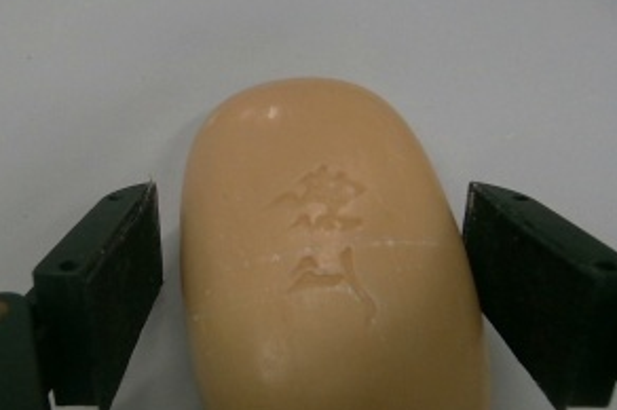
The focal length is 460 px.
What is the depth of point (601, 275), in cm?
6.2
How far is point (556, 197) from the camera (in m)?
0.12
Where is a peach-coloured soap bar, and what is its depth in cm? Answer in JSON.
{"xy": [334, 322], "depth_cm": 7.4}
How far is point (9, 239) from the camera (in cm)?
11.3
